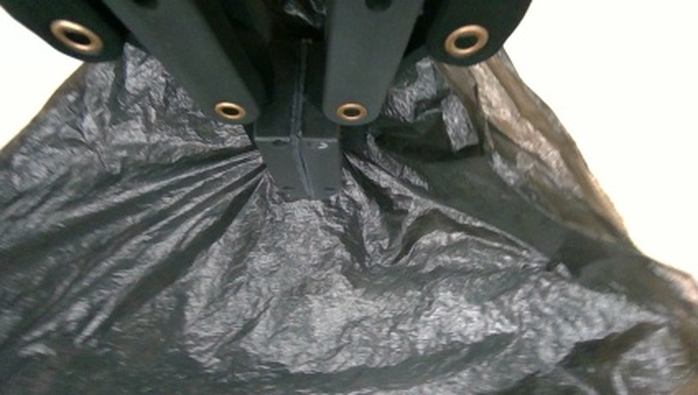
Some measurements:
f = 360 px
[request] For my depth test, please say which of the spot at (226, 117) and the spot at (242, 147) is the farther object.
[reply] the spot at (242, 147)
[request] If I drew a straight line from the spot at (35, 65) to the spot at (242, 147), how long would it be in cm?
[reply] 7.2 cm
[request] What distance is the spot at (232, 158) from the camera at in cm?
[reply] 12.1 cm
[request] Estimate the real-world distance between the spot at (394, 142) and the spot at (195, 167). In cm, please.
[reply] 6.9 cm
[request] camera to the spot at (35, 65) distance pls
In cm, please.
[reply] 11.6 cm
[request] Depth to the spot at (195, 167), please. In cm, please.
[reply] 12.4 cm
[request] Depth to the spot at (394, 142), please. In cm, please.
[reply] 12.1 cm
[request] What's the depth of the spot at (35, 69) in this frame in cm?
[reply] 11.7 cm
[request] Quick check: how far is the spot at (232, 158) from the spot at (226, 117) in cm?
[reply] 5.1 cm
